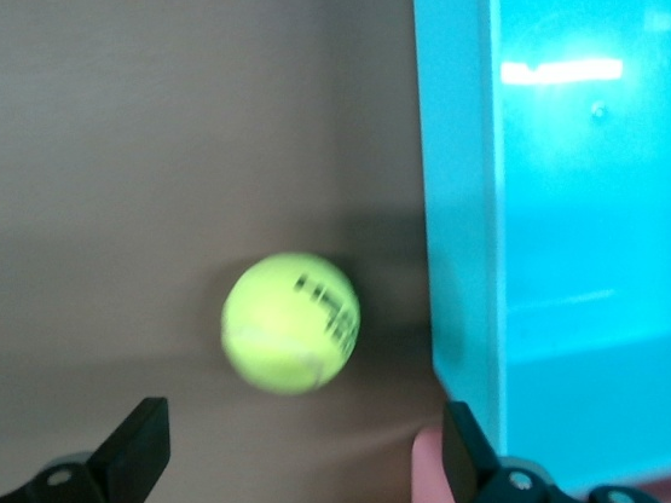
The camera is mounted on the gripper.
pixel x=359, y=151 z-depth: 25 centimeters
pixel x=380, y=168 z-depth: 26 centimeters
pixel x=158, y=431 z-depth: 14 centimeters
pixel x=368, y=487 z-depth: 29 centimeters
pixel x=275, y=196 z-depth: 25 centimeters
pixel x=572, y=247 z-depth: 28 centimeters
